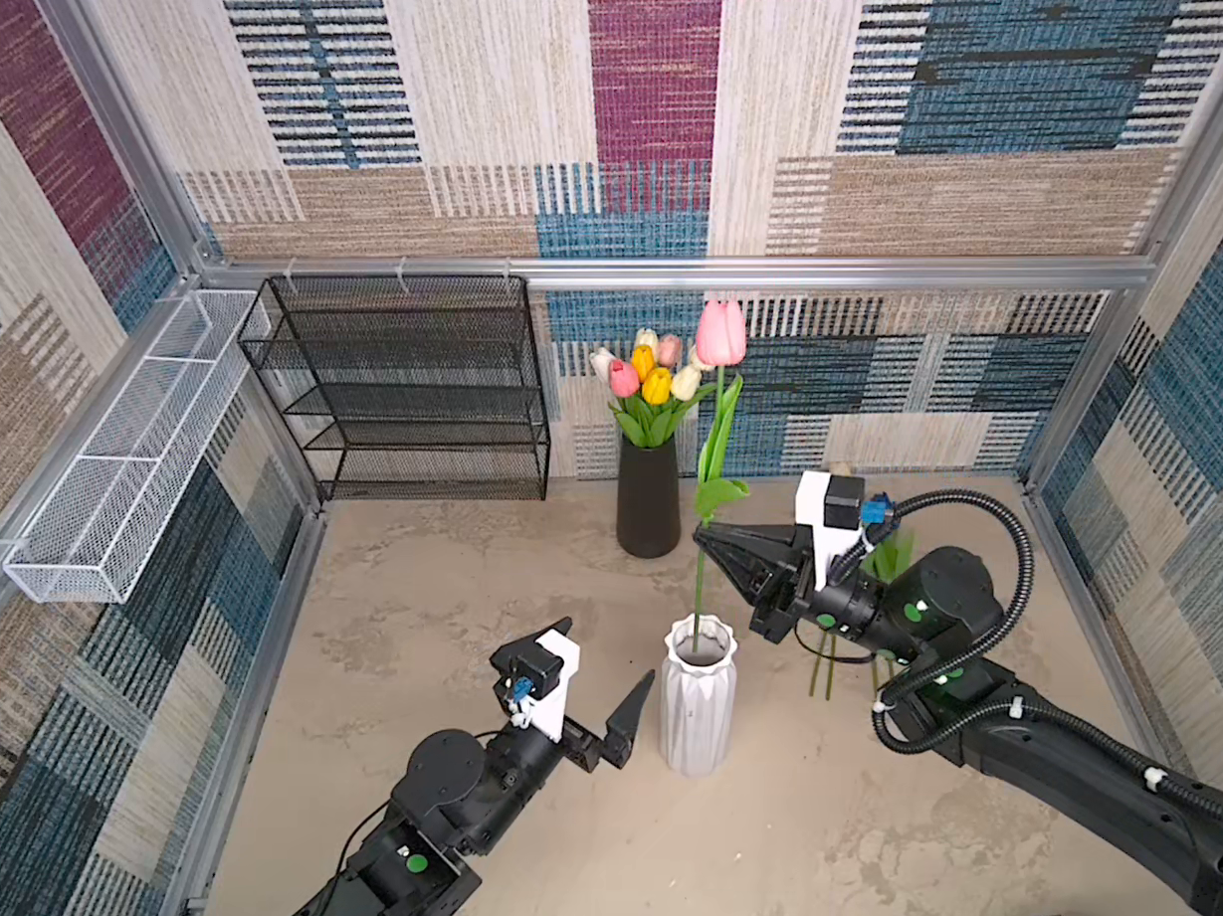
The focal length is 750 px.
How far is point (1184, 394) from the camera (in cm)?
93.8
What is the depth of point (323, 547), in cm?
116.5
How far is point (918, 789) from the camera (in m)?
0.91
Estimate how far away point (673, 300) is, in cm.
103.7
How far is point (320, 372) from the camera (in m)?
1.09
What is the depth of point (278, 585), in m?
1.16
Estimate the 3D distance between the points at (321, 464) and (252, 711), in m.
0.41
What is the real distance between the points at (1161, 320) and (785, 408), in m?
0.50
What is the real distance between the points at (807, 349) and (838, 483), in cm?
60.5
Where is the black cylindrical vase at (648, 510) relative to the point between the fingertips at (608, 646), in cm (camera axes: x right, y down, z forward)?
3.7, -15.2, 42.1
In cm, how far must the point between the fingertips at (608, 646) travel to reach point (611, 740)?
9.5
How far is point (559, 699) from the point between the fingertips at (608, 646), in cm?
11.5
